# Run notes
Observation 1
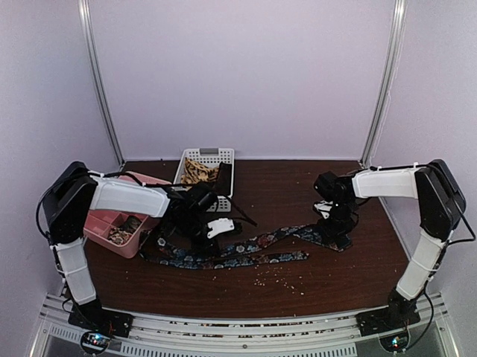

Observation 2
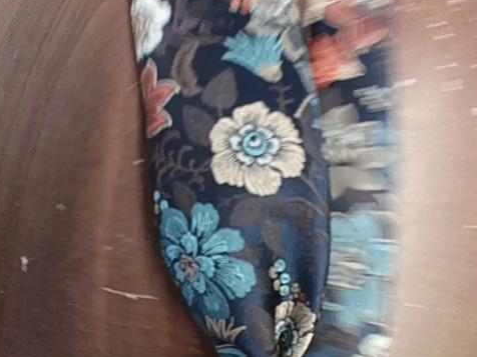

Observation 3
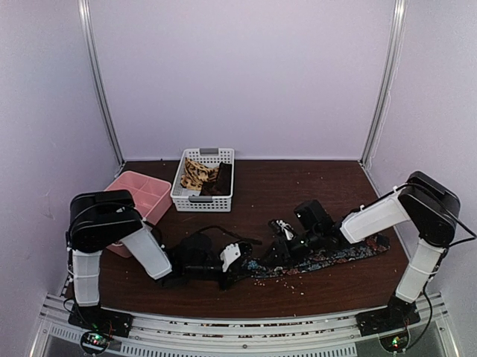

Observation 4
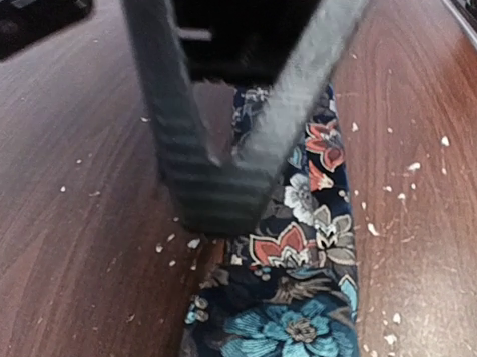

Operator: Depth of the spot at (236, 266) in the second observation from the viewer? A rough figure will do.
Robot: About 0.09 m.
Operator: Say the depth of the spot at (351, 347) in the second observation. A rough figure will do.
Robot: About 0.10 m.
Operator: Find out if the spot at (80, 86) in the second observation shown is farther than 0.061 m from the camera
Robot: Yes.
